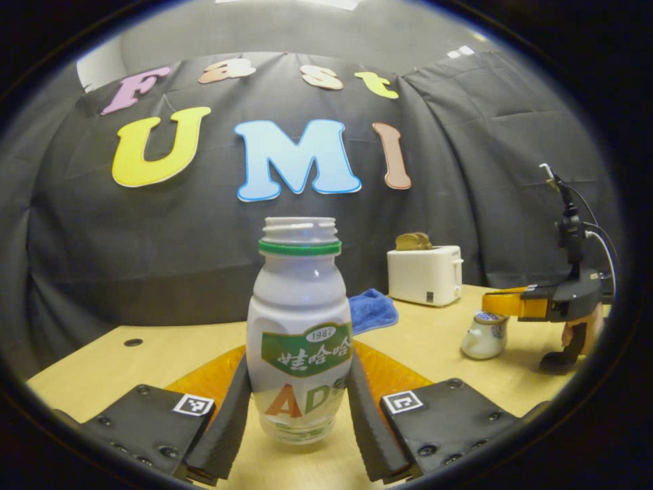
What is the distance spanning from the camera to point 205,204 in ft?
1.639

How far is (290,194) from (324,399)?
0.543 m

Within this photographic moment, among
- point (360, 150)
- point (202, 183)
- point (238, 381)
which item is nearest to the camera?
point (238, 381)

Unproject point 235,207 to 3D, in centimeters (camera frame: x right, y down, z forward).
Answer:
(-23.3, -11.1, 52.1)

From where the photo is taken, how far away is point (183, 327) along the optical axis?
0.463m

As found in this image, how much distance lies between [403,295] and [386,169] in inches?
18.65

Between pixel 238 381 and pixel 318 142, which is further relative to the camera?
pixel 318 142

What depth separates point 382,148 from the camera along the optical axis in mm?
702

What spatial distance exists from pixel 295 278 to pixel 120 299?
691mm

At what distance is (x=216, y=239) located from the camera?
0.503m

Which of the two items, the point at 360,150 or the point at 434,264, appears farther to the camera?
the point at 360,150

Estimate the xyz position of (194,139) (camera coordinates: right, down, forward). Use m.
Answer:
(-0.379, -0.370, 0.492)

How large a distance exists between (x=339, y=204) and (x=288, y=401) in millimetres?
569

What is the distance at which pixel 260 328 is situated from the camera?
0.285 feet

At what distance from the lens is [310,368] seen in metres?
0.084

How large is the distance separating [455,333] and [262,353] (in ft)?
1.328

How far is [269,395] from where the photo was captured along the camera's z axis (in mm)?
87

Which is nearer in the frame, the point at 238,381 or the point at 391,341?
the point at 238,381

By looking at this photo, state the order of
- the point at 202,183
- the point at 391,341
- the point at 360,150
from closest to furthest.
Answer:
the point at 391,341, the point at 202,183, the point at 360,150

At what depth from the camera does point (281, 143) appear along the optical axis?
56.6cm

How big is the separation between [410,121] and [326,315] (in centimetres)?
106.6

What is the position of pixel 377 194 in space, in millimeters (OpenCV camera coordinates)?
(167, -182, 666)

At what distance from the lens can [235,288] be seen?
50.8 cm
